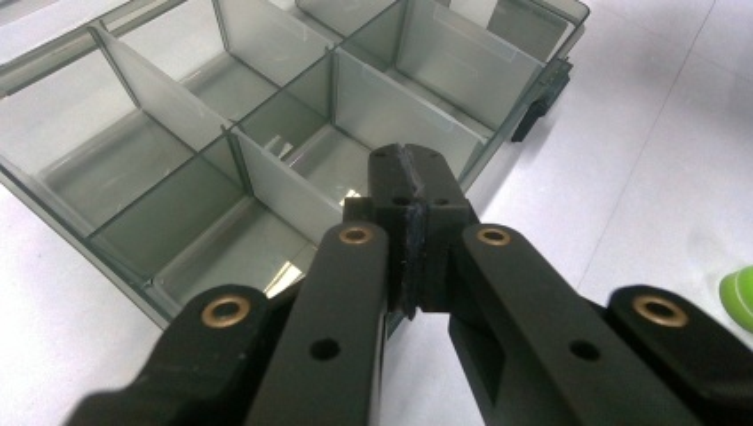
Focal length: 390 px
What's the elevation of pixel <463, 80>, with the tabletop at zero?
0.017m.
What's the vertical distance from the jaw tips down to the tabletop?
0.044m.
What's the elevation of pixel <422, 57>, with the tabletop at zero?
0.016m.
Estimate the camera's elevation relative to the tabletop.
0.136m.
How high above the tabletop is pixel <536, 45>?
0.019m.
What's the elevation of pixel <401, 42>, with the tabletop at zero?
0.017m.
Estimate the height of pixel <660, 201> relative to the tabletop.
0.000m.
